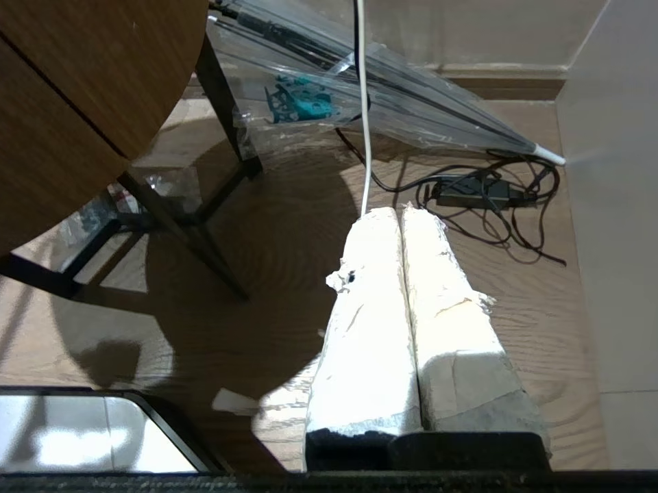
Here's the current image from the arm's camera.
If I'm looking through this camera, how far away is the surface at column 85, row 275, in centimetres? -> Its depth is about 59.1 centimetres.
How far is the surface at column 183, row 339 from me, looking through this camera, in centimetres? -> I'd say 52.9 centimetres.
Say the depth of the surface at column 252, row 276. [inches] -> The camera is 21.8 inches from the surface at column 252, row 276.
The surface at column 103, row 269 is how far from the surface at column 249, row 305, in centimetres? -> About 20.5 centimetres, straight-line.
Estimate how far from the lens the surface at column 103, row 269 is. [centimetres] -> Approximately 58.8 centimetres.
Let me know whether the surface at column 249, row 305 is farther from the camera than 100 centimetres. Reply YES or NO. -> NO
